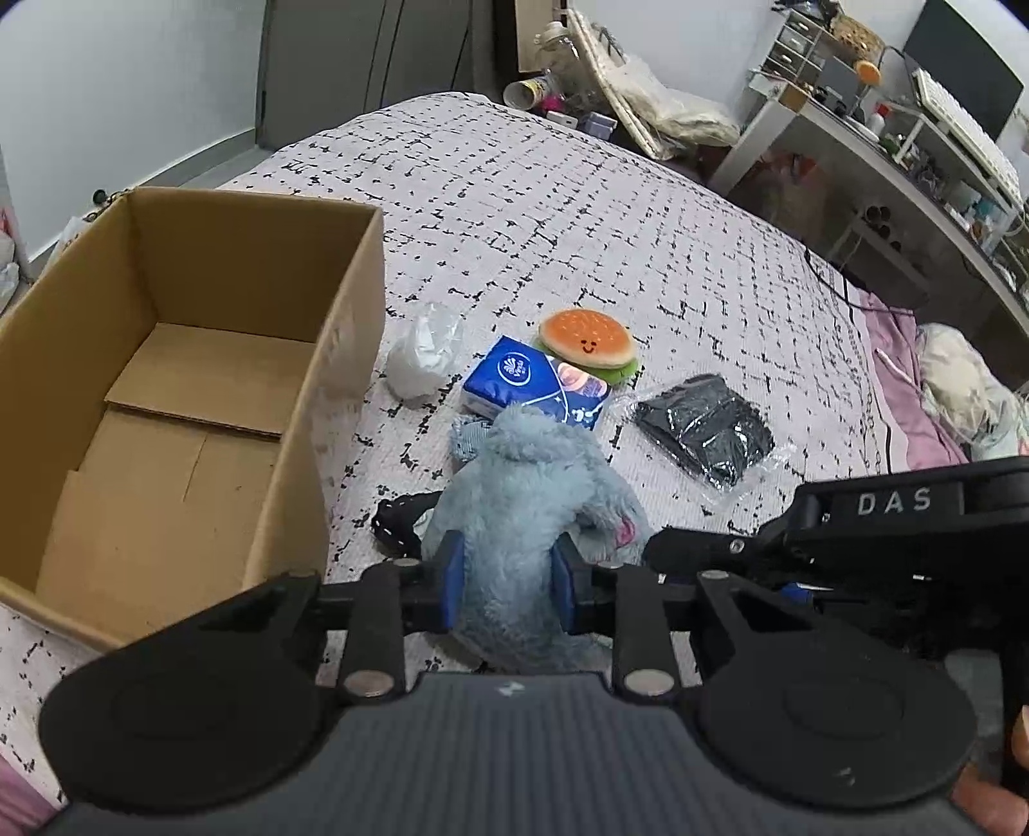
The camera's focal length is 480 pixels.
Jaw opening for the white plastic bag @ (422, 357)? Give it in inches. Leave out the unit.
1.2

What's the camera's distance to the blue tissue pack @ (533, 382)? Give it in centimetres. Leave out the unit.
25.5

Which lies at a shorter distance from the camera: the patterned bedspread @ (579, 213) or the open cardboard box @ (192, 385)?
open cardboard box

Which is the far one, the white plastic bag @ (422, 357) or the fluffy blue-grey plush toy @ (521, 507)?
white plastic bag

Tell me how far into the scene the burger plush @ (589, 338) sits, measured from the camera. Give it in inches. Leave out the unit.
10.8

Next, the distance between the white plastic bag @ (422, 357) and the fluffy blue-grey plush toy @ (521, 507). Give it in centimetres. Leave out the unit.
11.6

